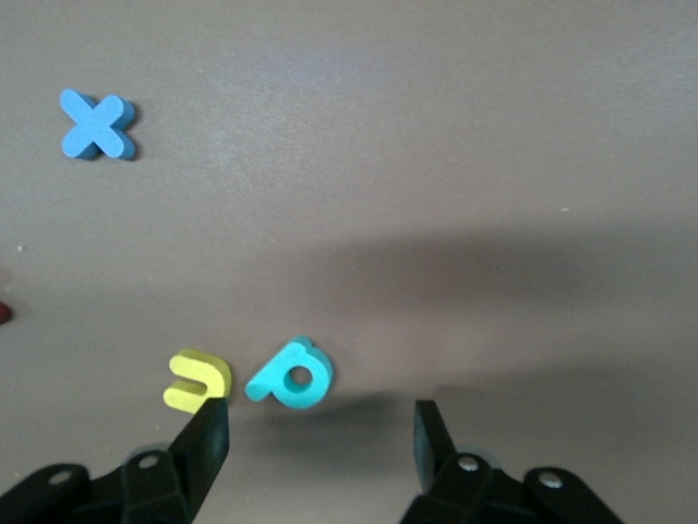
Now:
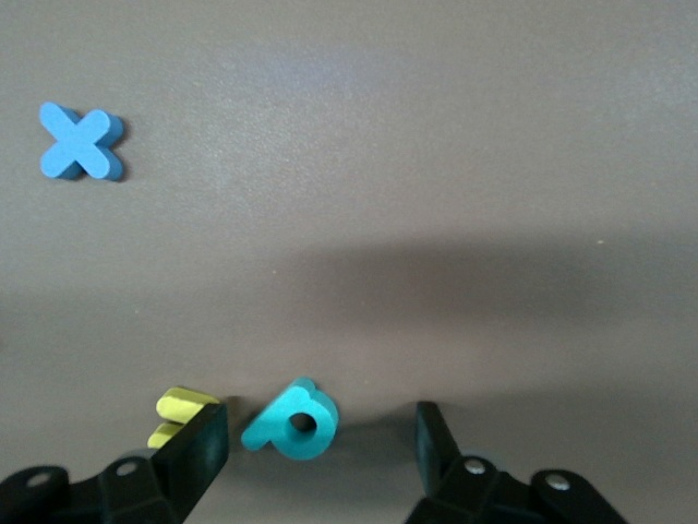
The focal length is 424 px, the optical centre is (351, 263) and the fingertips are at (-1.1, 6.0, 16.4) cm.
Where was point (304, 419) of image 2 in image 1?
[301, 372]
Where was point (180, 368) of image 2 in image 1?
[190, 329]
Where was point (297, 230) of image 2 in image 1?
[293, 203]
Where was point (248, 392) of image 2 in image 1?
[251, 349]
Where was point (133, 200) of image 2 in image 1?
[145, 177]
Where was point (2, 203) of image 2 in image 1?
[27, 182]
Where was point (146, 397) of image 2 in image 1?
[159, 358]
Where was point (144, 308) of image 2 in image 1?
[156, 275]
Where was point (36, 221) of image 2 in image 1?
[58, 197]
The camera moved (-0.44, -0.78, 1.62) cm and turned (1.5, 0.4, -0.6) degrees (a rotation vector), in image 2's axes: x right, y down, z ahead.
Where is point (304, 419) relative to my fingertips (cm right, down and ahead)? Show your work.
Same point in image 1: (301, 372)
Lens distortion: small
Corrected for the turn = (301, 372) rotated by (-1.5, -0.4, 0.6) degrees = (296, 383)
Parallax in y = 383 − 419 = -36 px
Pixels from centre = 383 − 263 = 120 px
Depth = (focal length × move down − pixels from centre × move ahead) / parallax = (424 × (-0.78) − 120 × 1.62) / (-36) = (-330.72 − 194.4) / (-36) = -525.12 / (-36) = 14.6 cm
Right of the camera = (x − centre x) × depth / focal length = (304 − 351) × 14.6 / 424 = -1.6 cm
Down from the camera = (y − centre y) × depth / focal length = (419 − 263) × 14.6 / 424 = 5.4 cm
Offset = (right, down, depth) − fingertips = (-1.6, 5.4, 14.6) − (-1.1, 6.0, 16.4) = (-0.5, -0.6, -1.8) cm
Between the fingers? yes
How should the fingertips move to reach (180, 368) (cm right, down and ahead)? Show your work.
Same point in image 1: (190, 329)
Lens distortion: small
Corrected for the turn = (190, 329) rotated by (-1.5, -0.4, 0.6) degrees = (185, 339)
Parallax in y = 339 − 368 = -29 px
Pixels from centre = 339 − 263 = 76 px
Depth = (focal length × move down − pixels from centre × move ahead) / parallax = (424 × (-0.78) − 76 × 1.62) / (-29) = (-330.72 − 123.12) / (-29) = -453.84 / (-29) = 15.6 cm
Right of the camera = (x − centre x) × depth / focal length = (180 − 351) × 15.6 / 424 = -6.3 cm
Down from the camera = (y − centre y) × depth / focal length = (368 − 263) × 15.6 / 424 = 3.9 cm
Offset = (right, down, depth) − fingertips = (-6.3, 3.9, 15.6) − (-1.1, 6.0, 16.4) = (-5.2, -2.1, -0.8) cm
Between the fingers? no
